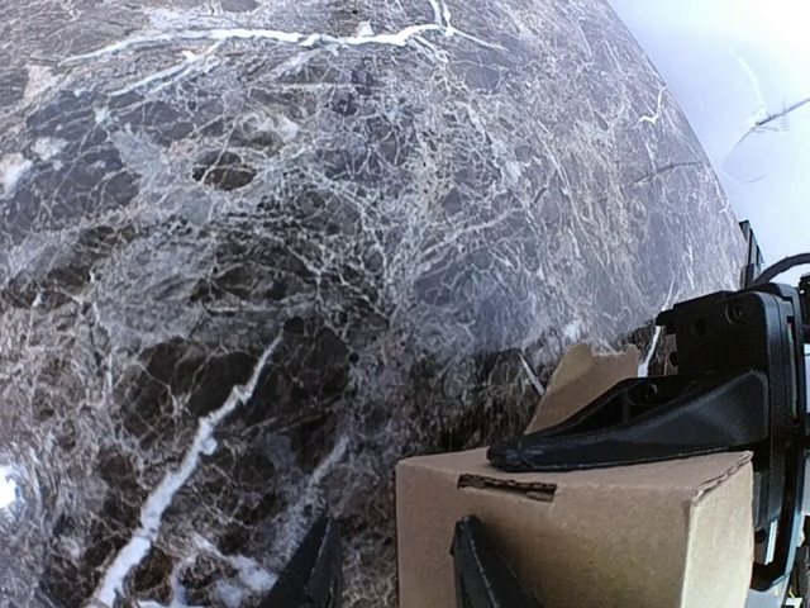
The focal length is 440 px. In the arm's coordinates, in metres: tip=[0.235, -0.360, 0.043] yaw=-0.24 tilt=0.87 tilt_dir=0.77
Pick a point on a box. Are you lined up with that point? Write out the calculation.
Box: at (656, 535)
Spot straight below the gripper: (347, 515)
Gap right in the image ≈ 0.014 m
Gap up in the image ≈ 0.005 m (as if seen from straight overhead; perspective puts the point's pixel below the landing spot)
Image right, in the arm's axes = (cos(yaw), sin(yaw)) = (cos(-0.24), sin(-0.24)) = (0.971, -0.238)
Image up, in the arm's axes = (-sin(yaw), cos(yaw)) = (0.238, 0.971)
Move = gap right * image right + gap up * image up = 0.014 * (0.971, -0.238) + 0.005 * (0.238, 0.971) = (0.015, 0.002) m
Target = tip + move = (0.235, -0.360) + (0.015, 0.002) = (0.250, -0.358) m
Distance to move = sqrt(0.015^2 + 0.002^2) = 0.015 m
Lined up (within 0.02 m)? 0.015 < 0.02, so yes
